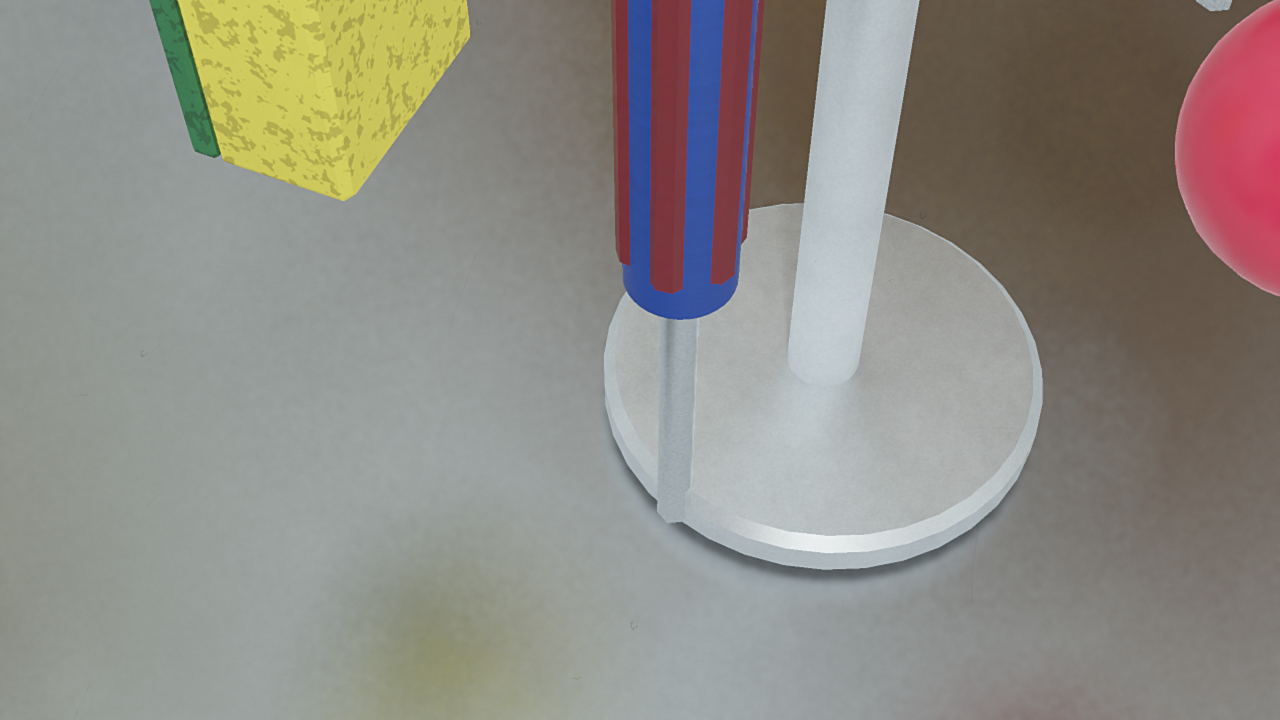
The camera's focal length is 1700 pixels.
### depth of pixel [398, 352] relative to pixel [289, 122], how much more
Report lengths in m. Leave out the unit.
0.141

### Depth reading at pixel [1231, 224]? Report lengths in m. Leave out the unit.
0.289

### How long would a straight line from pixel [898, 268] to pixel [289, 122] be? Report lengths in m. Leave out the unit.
0.199

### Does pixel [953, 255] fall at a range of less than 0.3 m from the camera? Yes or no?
No.

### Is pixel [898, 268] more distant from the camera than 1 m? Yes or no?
No.

